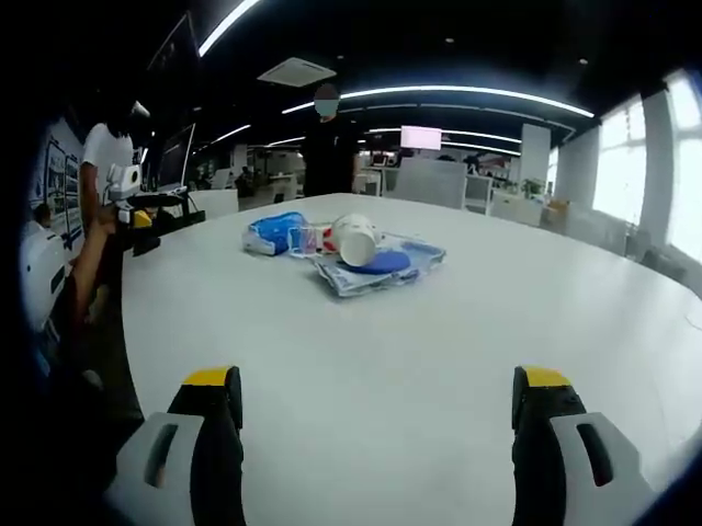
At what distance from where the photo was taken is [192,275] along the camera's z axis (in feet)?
1.089

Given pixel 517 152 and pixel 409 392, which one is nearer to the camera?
pixel 409 392

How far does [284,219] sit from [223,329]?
30.6cm

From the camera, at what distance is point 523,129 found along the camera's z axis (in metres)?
3.814

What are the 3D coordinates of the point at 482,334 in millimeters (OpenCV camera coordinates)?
(128, 76, 232)

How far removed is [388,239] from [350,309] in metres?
0.284

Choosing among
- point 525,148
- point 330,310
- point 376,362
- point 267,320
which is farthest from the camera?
point 525,148

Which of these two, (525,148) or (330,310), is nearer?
(330,310)

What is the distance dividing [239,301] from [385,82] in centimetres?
470.5

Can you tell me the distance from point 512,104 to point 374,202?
15.893ft

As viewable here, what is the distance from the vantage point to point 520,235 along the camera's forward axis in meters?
0.655

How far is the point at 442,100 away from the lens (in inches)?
153.52

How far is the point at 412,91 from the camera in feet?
12.486

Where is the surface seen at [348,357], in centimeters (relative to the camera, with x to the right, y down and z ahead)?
(-1.8, 8.4, 20.5)

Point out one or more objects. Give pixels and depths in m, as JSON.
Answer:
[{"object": "tissue pack", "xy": [271, 230], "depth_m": 0.435}, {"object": "white cup", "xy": [354, 238], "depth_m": 0.323}]

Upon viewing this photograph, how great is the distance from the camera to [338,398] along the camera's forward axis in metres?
0.162

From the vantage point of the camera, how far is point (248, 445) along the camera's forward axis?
11.1 centimetres

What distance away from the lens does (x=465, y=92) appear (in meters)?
3.356
